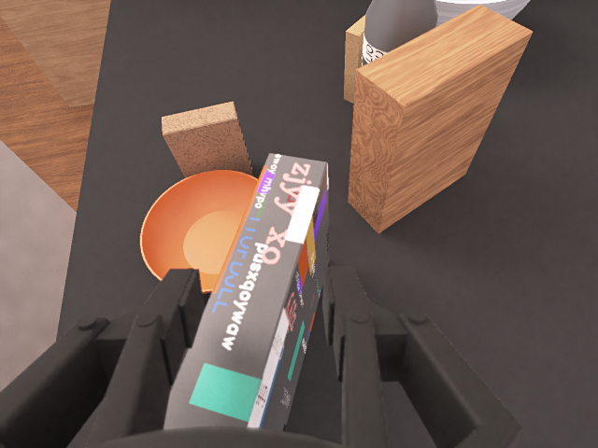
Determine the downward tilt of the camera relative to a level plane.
58°
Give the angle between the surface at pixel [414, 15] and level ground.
66°
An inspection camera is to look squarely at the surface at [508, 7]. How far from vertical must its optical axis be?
77°
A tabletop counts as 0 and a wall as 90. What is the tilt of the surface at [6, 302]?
90°
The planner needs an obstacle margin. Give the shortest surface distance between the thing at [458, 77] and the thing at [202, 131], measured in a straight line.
3.3 inches
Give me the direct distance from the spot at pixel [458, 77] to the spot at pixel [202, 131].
6.7 inches
